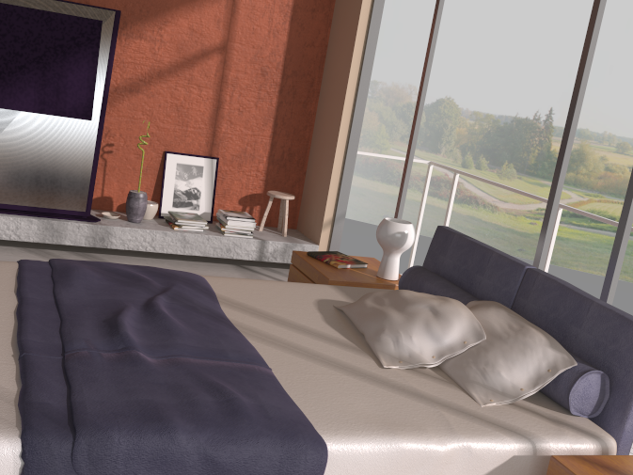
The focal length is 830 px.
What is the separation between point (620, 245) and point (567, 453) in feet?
4.37

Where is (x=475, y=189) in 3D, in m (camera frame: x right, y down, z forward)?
(4.40, -1.33, 23.27)

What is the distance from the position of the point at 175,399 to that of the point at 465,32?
21612 millimetres

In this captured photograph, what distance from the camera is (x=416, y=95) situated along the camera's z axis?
2346 cm

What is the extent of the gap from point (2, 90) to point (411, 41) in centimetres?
1860

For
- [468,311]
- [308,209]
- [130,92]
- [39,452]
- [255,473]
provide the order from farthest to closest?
[308,209], [130,92], [468,311], [255,473], [39,452]

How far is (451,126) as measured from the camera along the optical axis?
76.3 feet

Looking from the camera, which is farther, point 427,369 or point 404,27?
point 404,27

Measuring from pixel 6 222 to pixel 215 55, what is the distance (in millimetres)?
2148

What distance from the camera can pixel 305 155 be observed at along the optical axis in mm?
7288

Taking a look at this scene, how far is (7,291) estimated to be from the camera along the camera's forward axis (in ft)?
11.1

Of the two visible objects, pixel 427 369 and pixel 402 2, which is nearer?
pixel 427 369

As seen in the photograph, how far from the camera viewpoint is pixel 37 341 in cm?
285

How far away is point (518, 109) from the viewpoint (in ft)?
74.2

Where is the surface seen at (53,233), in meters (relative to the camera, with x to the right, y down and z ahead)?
(-1.95, -0.03, 6.13)

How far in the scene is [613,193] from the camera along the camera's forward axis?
2213 centimetres

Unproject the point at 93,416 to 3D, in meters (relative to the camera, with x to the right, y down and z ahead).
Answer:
(-0.63, 0.51, 2.35)

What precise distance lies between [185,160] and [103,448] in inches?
190

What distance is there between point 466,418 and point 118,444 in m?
1.24

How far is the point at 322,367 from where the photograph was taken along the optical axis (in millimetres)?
3163

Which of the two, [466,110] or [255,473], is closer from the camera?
[255,473]

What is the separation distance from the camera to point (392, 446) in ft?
8.66

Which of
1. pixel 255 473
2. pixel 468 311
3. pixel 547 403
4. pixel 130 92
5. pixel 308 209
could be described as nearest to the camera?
pixel 255 473
